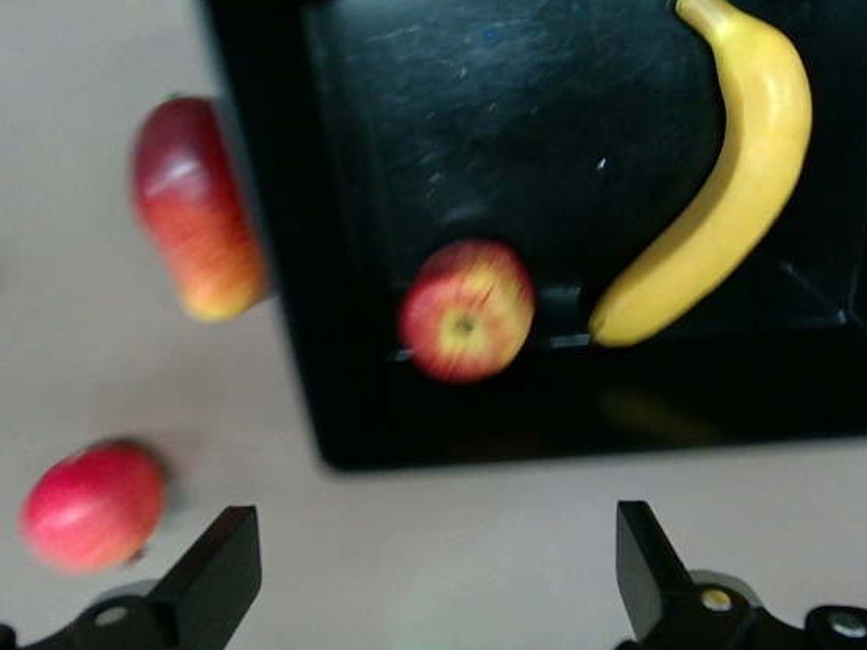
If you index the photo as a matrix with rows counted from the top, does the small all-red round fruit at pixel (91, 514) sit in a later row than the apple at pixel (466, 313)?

yes

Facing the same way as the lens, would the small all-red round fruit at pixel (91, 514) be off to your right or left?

left

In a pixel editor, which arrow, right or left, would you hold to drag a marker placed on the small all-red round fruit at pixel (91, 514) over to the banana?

right

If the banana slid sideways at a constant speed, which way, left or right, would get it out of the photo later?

left

